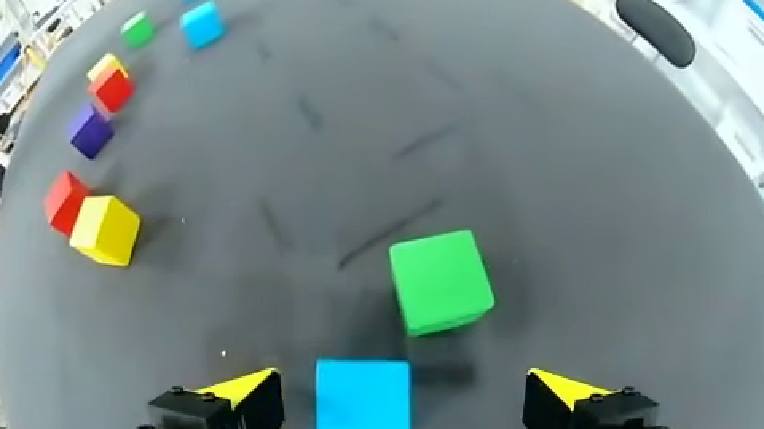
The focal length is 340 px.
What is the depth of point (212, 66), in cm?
19.2
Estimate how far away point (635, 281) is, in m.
0.146
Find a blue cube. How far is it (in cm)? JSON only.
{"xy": [364, 410], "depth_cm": 9.6}
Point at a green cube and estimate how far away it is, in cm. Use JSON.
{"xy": [442, 284], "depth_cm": 11.1}
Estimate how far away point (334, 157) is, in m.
0.163
